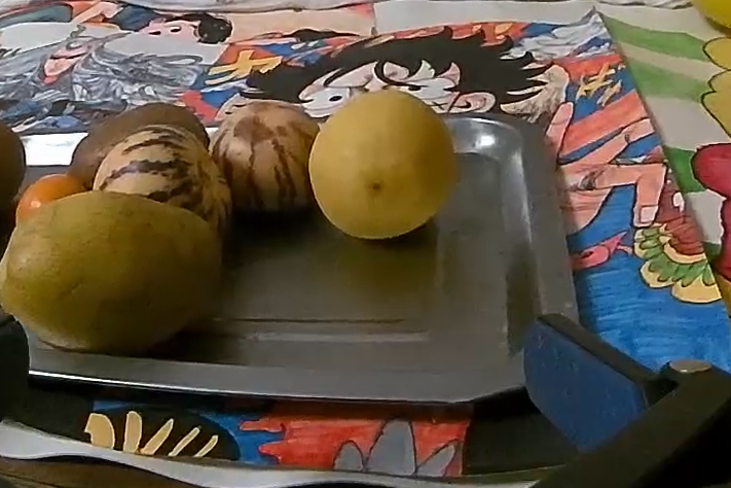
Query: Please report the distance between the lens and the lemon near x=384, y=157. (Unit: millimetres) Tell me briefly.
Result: Relative to the camera, the lemon near x=384, y=157 sits at a depth of 273 millimetres.
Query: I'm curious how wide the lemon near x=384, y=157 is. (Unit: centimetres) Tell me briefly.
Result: The estimated width of the lemon near x=384, y=157 is 5.6 centimetres.
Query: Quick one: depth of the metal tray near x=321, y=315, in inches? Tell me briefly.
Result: Looking through the camera, the metal tray near x=321, y=315 is about 10.1 inches away.
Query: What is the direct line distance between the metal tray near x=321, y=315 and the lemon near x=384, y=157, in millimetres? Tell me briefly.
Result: The distance of the metal tray near x=321, y=315 from the lemon near x=384, y=157 is about 60 millimetres.
